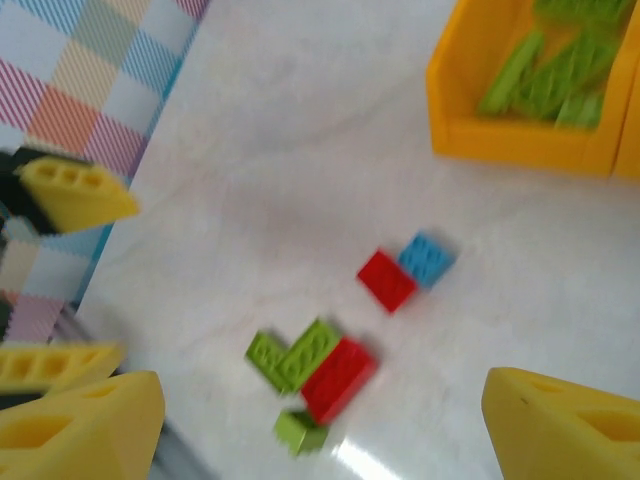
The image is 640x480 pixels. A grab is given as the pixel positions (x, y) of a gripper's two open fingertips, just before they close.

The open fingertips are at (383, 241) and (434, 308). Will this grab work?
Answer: Yes

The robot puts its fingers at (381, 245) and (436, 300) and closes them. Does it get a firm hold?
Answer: Yes

